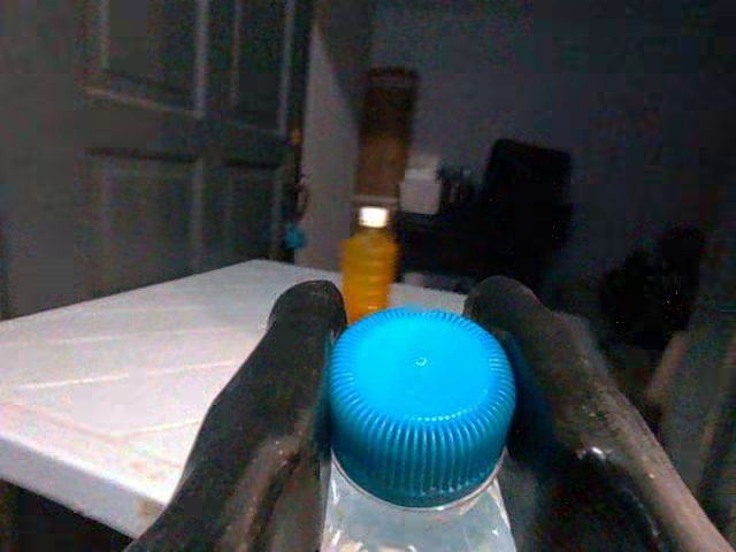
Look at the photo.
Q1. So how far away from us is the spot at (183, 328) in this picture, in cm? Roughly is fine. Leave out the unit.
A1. 66

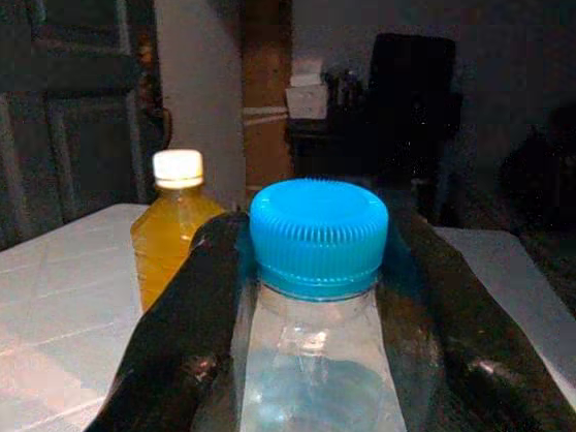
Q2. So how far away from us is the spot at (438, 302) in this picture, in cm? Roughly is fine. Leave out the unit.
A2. 7

